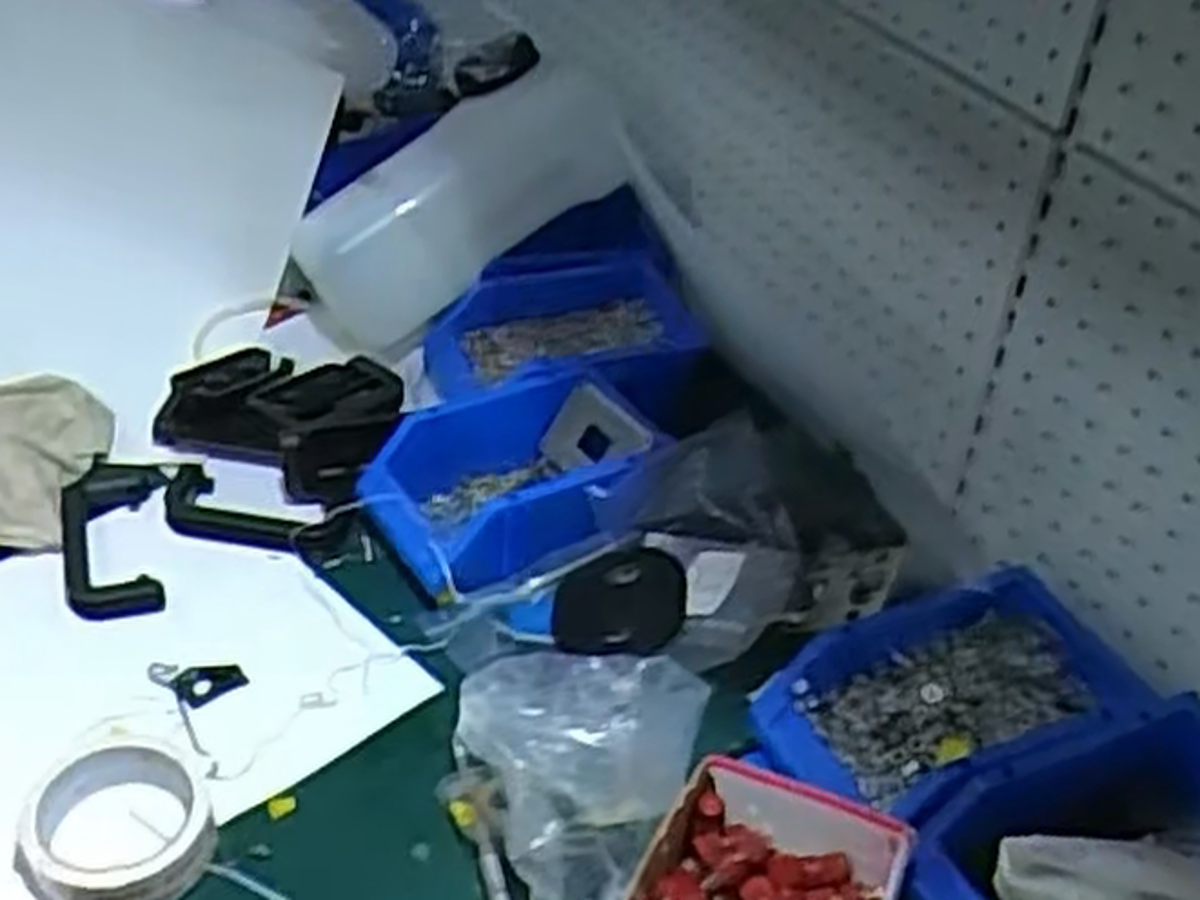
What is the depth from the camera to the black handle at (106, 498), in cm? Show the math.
Edge pixels: (108, 465), (109, 620)
Real span across the line of sight ~ 10.0 cm
Apparent span = sqrt((109 - 108)**2 + (620 - 465)**2) = 155 px
Focal length ~ 1400 px
Depth = focal length * real span / apparent span = 1400 * 10.0 / 155 = 90.3 cm
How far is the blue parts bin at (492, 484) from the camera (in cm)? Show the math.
Edge pixels: (381, 534), (636, 411)
Real span across the line of sight ~ 18.6 cm
Apparent span = sqrt((636 - 381)**2 + (534 - 411)**2) = 283 px
Depth = focal length * real span / apparent span = 1400 * 18.6 / 283 = 92.0 cm
